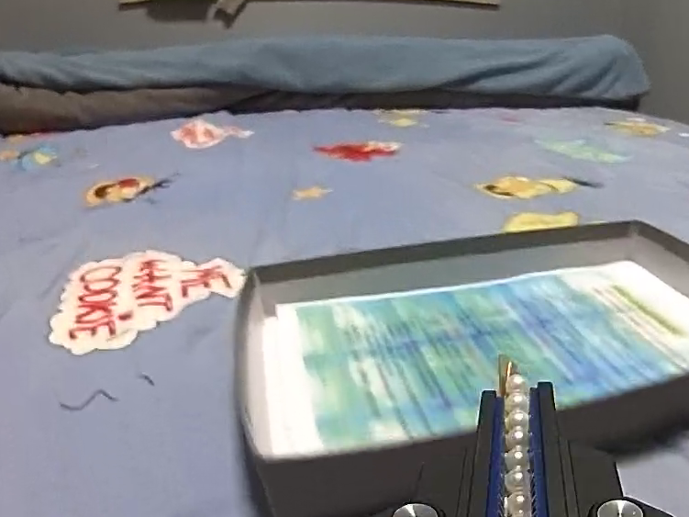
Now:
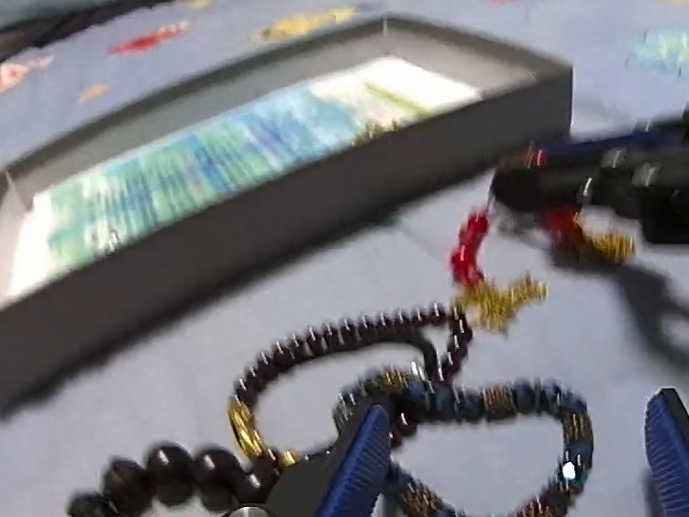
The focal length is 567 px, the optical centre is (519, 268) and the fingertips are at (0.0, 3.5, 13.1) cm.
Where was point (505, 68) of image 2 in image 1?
out of view
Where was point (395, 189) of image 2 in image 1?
[675, 415]
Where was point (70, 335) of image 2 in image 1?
[370, 492]
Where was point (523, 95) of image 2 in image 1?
out of view
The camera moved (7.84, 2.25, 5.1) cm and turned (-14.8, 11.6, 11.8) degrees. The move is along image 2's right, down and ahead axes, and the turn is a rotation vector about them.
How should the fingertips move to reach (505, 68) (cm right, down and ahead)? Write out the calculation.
In image 1: out of view, so can't triangulate
Depth by eye ≈ 30.4 cm
Right of the camera ≈ -0.8 cm
Down from the camera ≈ -11.2 cm
Offset = (right, down, depth) - fingertips = (-0.8, -11.2, 30.4) - (0.0, 3.5, 13.1) = (-0.8, -14.7, 17.3) cm
Between the fingers? no
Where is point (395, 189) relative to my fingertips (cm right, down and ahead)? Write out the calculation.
In image 1: (675, 415)
Lens distortion: too large to triangulate
Depth by eye ≈ 22.4 cm
Right of the camera = (x - centre x) · depth / focal length = (395 - 519) · 22.4 / 567 = -4.9 cm
Down from the camera = (y - centre y) · depth / focal length = (189 - 268) · 22.4 / 567 = -3.1 cm
Offset = (right, down, depth) - fingertips = (-4.9, -3.1, 22.4) - (0.0, 3.5, 13.1) = (-4.9, -6.6, 9.3) cm
Between the fingers? no
